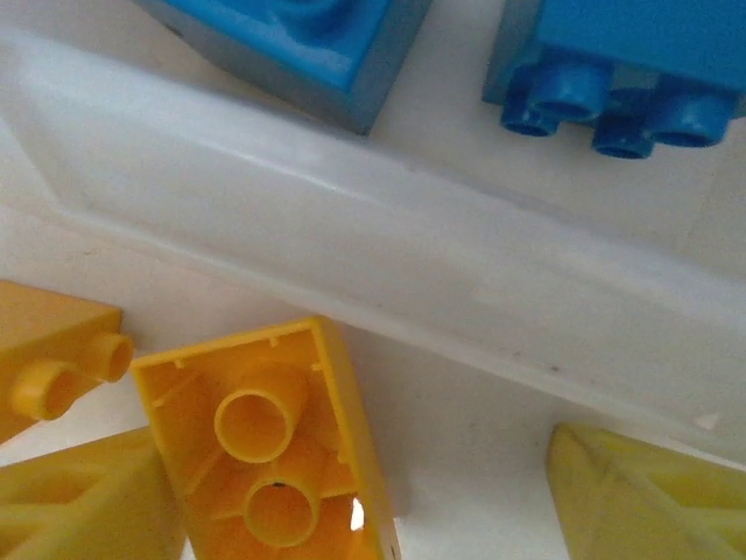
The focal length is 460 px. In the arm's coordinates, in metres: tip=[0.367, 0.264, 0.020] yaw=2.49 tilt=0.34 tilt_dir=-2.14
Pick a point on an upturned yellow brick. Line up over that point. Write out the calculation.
Upturned yellow brick: at (268, 449)
Spot straight below the gripper: (377, 443)
Offset right in the image ≈ -0.018 m
Offset up in the image ≈ 0.009 m
Image right, in the arm's axes = (cos(yaw), sin(yaw)) = (cos(2.49), sin(2.49)) = (-0.795, 0.606)
Image up, in the arm's axes = (-sin(yaw), cos(yaw)) = (-0.606, -0.795)
Move = offset right * image right + offset up * image up = -0.018 * (-0.795, 0.606) + 0.009 * (-0.606, -0.795) = (0.009, -0.018) m
Target = tip + move = (0.367, 0.264) + (0.009, -0.018) = (0.376, 0.246) m
Distance to move = sqrt(0.009^2 + (-0.018)^2) = 0.02012 m
Lined up already (within 0.02 m)? 0.02012 >= 0.02, so no
